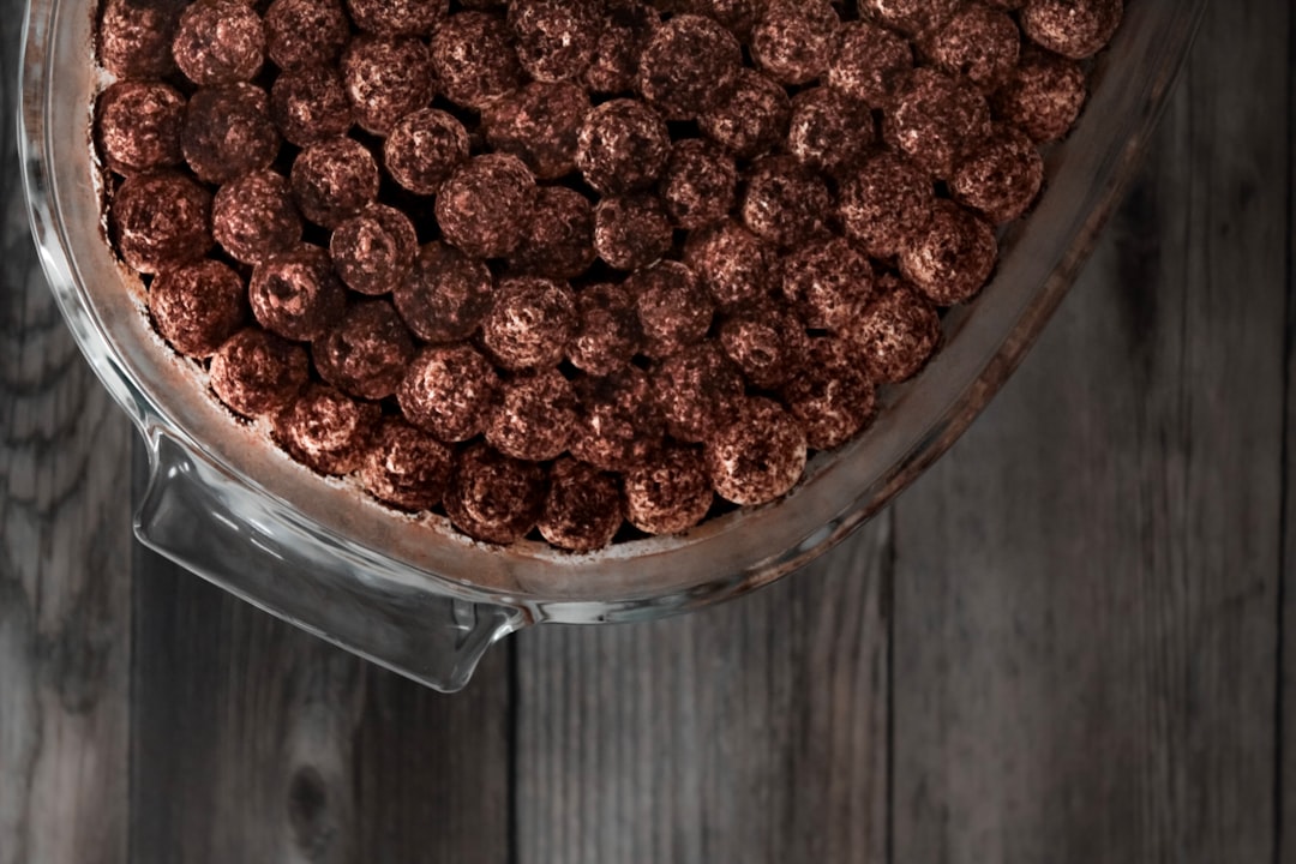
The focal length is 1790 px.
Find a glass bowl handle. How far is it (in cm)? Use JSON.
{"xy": [306, 571], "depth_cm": 41.6}
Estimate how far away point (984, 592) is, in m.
0.509
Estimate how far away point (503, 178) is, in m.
0.386
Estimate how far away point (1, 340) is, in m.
0.496
